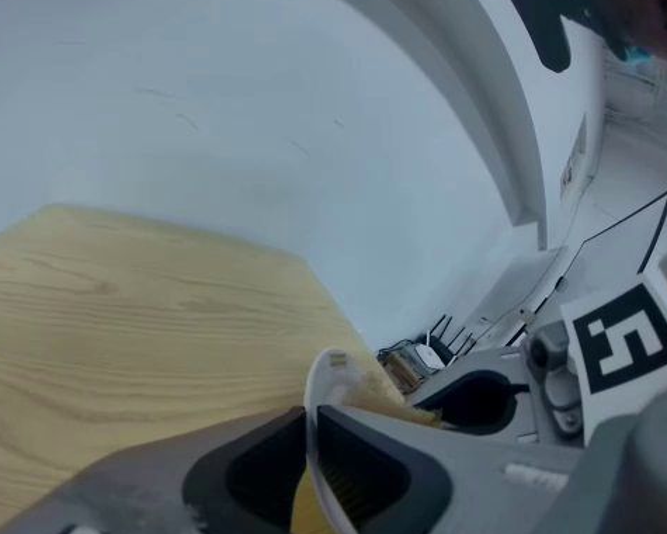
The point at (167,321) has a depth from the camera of 170 millimeters.
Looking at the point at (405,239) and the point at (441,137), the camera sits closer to the point at (441,137).
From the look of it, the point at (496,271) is 1202 millimeters from the camera.
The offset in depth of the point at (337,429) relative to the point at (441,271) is -809 millimeters.
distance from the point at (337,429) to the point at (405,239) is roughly 671 millimeters
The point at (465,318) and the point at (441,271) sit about 660 millimeters from each other.
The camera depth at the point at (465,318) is 1298 millimeters.
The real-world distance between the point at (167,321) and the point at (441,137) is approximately 739 millimeters.
